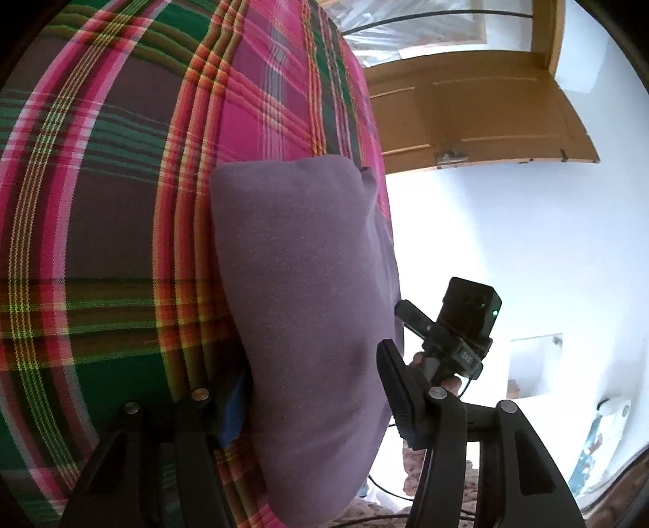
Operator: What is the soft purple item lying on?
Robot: A plaid cloth
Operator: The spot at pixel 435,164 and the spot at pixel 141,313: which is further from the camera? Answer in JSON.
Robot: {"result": "spot at pixel 435,164"}
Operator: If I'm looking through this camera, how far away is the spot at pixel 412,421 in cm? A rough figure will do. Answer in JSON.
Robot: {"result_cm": 7}
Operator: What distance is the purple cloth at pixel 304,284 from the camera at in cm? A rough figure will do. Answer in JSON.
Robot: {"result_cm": 10}
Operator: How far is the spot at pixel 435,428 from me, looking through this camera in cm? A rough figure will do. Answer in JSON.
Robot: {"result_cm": 6}
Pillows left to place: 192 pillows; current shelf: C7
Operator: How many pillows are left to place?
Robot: There are 192 pillows left to place.
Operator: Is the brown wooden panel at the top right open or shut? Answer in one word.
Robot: Open
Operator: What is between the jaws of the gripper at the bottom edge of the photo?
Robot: A soft, plain purple item that looks like a pillow is between the jaws.
